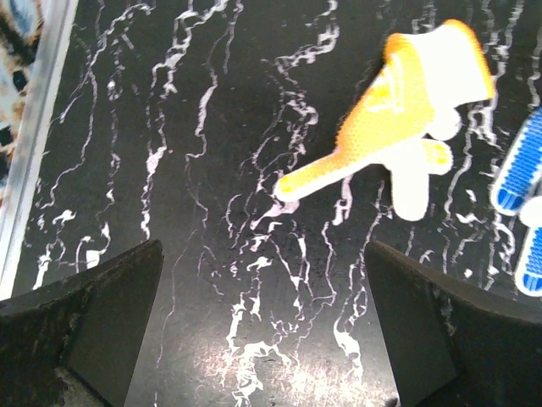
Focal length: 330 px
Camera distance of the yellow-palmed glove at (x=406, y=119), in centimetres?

Estimated at 26.5 centimetres.

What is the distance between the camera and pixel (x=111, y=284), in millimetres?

Roughly 102 millimetres from the viewpoint.

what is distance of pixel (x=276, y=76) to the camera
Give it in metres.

It's about 0.305 metres away.

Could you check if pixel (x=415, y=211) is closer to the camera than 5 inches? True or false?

False.

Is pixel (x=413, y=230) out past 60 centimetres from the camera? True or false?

False.

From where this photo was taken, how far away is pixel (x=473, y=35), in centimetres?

It's roughly 29.5 centimetres from the lens.

